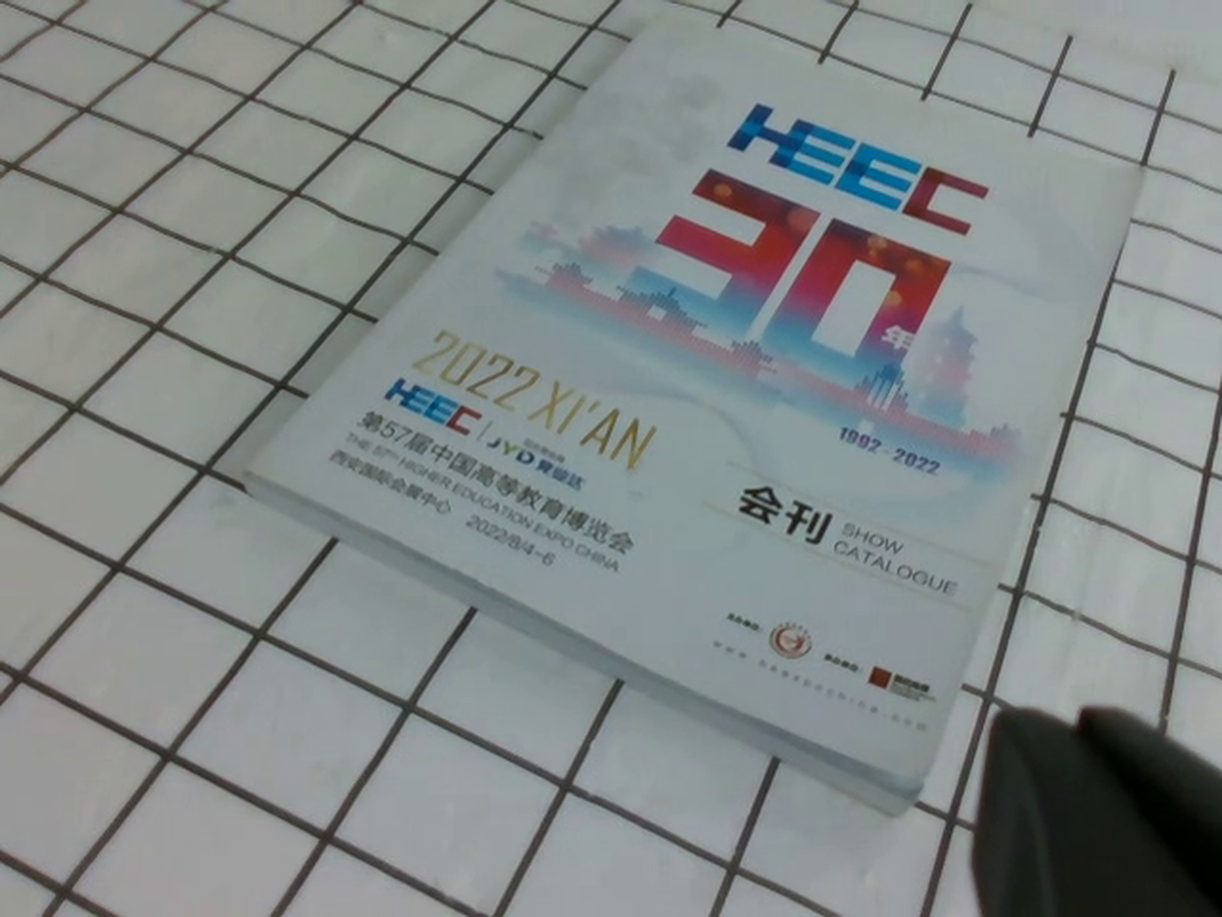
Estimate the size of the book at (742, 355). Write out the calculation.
True size ≈ 21.8 cm
Opposite edges: (472, 221), (1027, 498)
Apparent size = sqrt((1027 - 472)^2 + (498 - 221)^2) = 620 px
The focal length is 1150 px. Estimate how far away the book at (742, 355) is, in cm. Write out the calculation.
Distance from the camera = focal length * true size / apparent size = 1150 * 21.8 / 620 = 40.4 cm
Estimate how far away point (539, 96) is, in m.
0.50
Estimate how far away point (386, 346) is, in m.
0.39
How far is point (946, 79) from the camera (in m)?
0.53
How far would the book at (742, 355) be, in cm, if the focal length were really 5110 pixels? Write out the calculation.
Distance from the camera = focal length * true size / apparent size = 5110 * 21.8 / 620 = 179.7 cm
